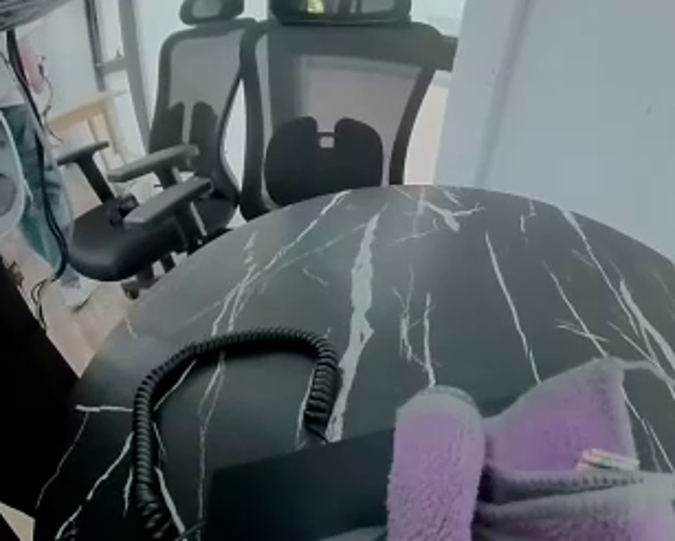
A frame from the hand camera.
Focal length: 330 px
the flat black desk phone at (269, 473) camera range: 13.9 centimetres.
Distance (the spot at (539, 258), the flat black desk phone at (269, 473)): 35.9 centimetres.
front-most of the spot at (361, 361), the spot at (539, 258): The spot at (361, 361).
